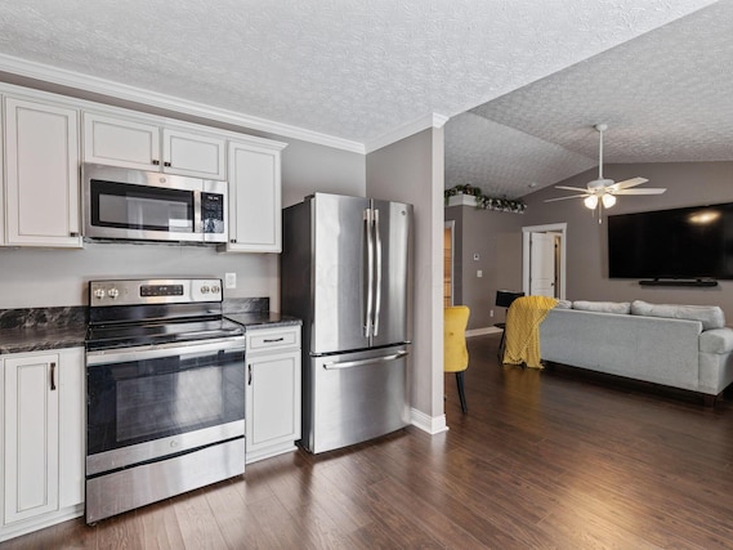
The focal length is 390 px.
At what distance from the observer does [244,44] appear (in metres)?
2.07

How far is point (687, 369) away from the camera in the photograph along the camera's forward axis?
3460mm

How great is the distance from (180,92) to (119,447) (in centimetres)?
219

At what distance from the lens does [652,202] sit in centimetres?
606

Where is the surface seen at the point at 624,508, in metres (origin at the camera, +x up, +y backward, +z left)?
(-1.23, -1.98, -1.36)

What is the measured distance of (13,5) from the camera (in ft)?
5.98

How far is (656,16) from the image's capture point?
1717mm

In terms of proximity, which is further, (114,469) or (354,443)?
(354,443)

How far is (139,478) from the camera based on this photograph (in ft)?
6.85

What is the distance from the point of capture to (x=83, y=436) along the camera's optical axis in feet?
6.57

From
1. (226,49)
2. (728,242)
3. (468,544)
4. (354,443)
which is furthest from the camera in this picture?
(728,242)

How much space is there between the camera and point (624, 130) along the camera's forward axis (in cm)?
452

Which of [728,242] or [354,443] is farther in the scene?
[728,242]

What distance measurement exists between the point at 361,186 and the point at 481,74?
5.23 ft

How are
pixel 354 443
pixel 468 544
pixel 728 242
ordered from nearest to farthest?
pixel 468 544
pixel 354 443
pixel 728 242

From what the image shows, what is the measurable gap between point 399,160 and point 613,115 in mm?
2638

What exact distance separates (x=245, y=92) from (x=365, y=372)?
6.88 ft

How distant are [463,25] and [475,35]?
118 millimetres

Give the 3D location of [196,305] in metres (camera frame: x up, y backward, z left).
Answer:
(-0.22, -2.80, 1.19)

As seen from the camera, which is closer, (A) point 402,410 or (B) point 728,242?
(A) point 402,410

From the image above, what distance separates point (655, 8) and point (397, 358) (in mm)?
2485

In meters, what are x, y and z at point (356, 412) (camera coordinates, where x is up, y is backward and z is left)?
(-0.99, -2.80, 0.07)

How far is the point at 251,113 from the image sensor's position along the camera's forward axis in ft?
9.75
